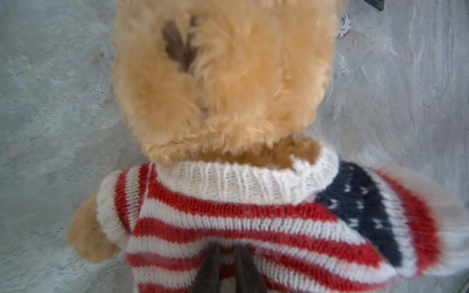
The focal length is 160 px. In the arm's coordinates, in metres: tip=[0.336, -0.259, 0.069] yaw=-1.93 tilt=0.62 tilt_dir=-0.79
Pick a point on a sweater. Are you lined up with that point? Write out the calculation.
Sweater: at (337, 225)
Where the gripper would land if lowered vertically: (224, 250)
Gap right in the image: about 0.036 m
Gap up in the image: about 0.022 m
Image right, in the arm's axes = (cos(yaw), sin(yaw)) = (cos(-1.93), sin(-1.93)) = (-0.352, -0.936)
Image up, in the arm's axes = (-sin(yaw), cos(yaw)) = (0.936, -0.352)
Move = gap right * image right + gap up * image up = 0.036 * (-0.352, -0.936) + 0.022 * (0.936, -0.352) = (0.008, -0.041) m
New position = tip + move = (0.336, -0.259) + (0.008, -0.041) = (0.344, -0.300) m
Length of the move = sqrt(0.008^2 + (-0.041)^2) = 0.042 m
Lined up (within 0.02 m)? 0.042 >= 0.02, so no
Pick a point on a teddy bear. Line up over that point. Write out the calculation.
Teddy bear: at (222, 71)
Where the gripper would land if lowered vertically: (224, 250)
Gap right in the image: about -0.012 m
Gap up in the image: about 0.079 m
Image right, in the arm's axes = (cos(yaw), sin(yaw)) = (cos(-1.93), sin(-1.93)) = (-0.352, -0.936)
Image up, in the arm's axes = (-sin(yaw), cos(yaw)) = (0.936, -0.352)
Move = gap right * image right + gap up * image up = -0.012 * (-0.352, -0.936) + 0.079 * (0.936, -0.352) = (0.078, -0.017) m
New position = tip + move = (0.336, -0.259) + (0.078, -0.017) = (0.414, -0.276) m
Length of the move = sqrt(0.078^2 + (-0.017)^2) = 0.080 m
Already lined up (within 0.02 m)? 0.080 >= 0.02, so no
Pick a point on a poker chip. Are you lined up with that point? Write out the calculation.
Poker chip: at (344, 25)
Where the gripper would land if lowered vertically: (224, 250)
Gap right in the image: about 0.182 m
Gap up in the image: about 0.223 m
Image right, in the arm's axes = (cos(yaw), sin(yaw)) = (cos(-1.93), sin(-1.93)) = (-0.352, -0.936)
Image up, in the arm's axes = (-sin(yaw), cos(yaw)) = (0.936, -0.352)
Move = gap right * image right + gap up * image up = 0.182 * (-0.352, -0.936) + 0.223 * (0.936, -0.352) = (0.145, -0.249) m
New position = tip + move = (0.336, -0.259) + (0.145, -0.249) = (0.481, -0.508) m
Length of the move = sqrt(0.145^2 + (-0.249)^2) = 0.288 m
Lined up (within 0.02 m)? 0.288 >= 0.02, so no
